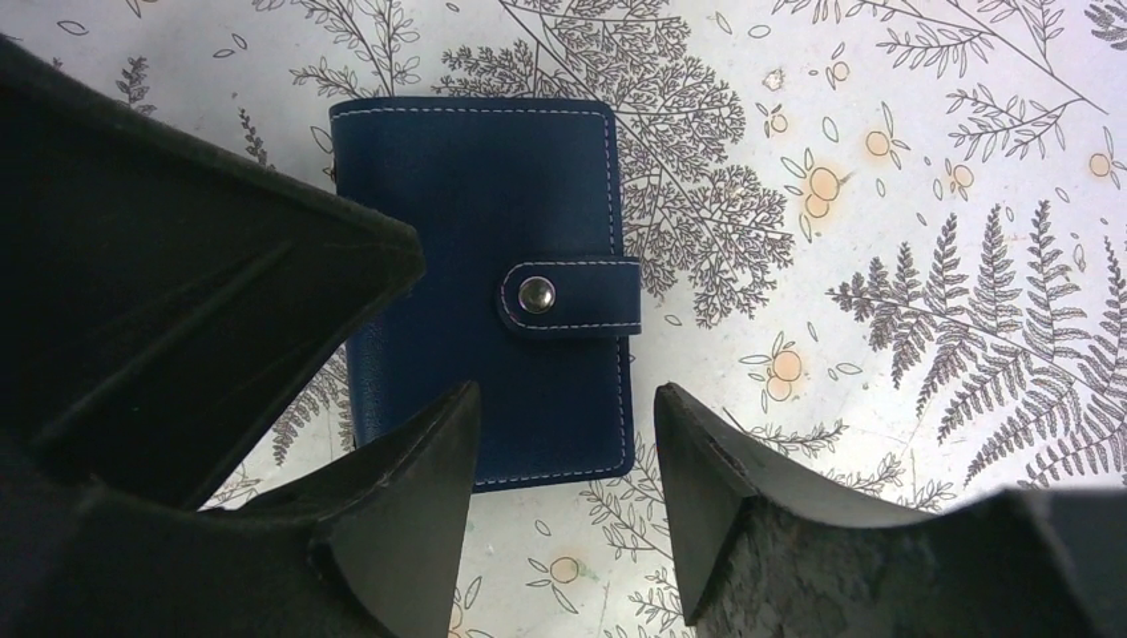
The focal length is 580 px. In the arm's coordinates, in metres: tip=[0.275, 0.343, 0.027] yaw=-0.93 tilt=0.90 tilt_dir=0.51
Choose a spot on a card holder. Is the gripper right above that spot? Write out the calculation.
Card holder: pixel (484, 266)
Going straight down, the gripper lands at: (564, 395)
Error right in the image ≈ -0.020 m
Error up in the image ≈ 0.034 m
Image right, in the arm's axes = (cos(yaw), sin(yaw)) = (cos(-0.93), sin(-0.93)) = (0.598, -0.802)
Image up, in the arm's axes = (-sin(yaw), cos(yaw)) = (0.802, 0.598)
Move = error right × image right + error up × image up = -0.020 × (0.598, -0.802) + 0.034 × (0.802, 0.598) = (0.015, 0.036) m
Target = tip + move = (0.275, 0.343) + (0.015, 0.036) = (0.290, 0.379) m
Length of the move = √(0.015² + 0.036²) = 0.039 m
Lined up (within 0.02 m)? 0.039 ≥ 0.02, so no
